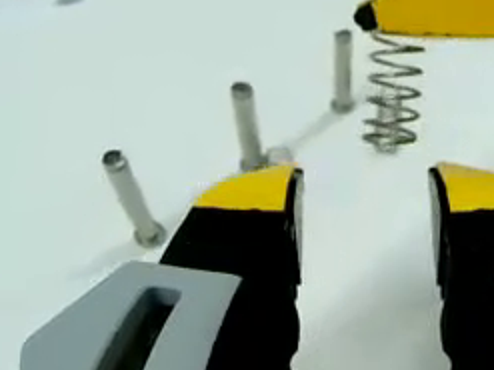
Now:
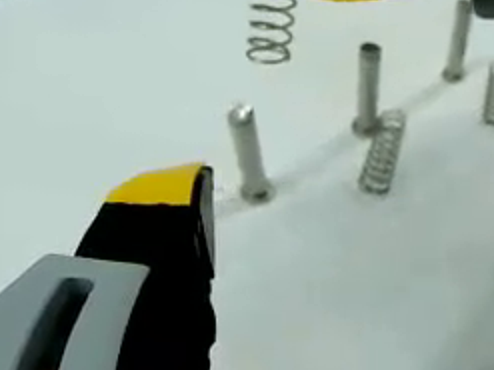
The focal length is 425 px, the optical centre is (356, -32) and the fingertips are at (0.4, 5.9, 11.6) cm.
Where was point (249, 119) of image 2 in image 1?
[123, 164]
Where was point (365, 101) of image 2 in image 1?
[246, 139]
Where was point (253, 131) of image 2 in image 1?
[129, 176]
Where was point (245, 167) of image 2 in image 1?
[131, 212]
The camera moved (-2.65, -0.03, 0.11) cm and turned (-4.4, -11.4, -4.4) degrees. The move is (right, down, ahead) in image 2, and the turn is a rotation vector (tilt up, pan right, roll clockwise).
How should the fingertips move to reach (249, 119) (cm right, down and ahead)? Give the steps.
In image 1: (123, 164)
Lens distortion: too large to triangulate
Depth ~ 16.5 cm
Right of the camera ~ -4.5 cm
Down from the camera ~ 6.3 cm
Offset = (right, down, depth) - fingertips = (-4.5, 6.3, 16.5) - (0.4, 5.9, 11.6) = (-4.9, 0.4, 4.9) cm
Between the fingers? no
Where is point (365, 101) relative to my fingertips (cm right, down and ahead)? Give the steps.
In image 1: (246, 139)
Lens distortion: too large to triangulate
Depth ~ 22.2 cm
Right of the camera ~ 0.4 cm
Down from the camera ~ 7.2 cm
Offset = (right, down, depth) - fingertips = (0.4, 7.2, 22.2) - (0.4, 5.9, 11.6) = (0.0, 1.3, 10.6) cm
Between the fingers? no
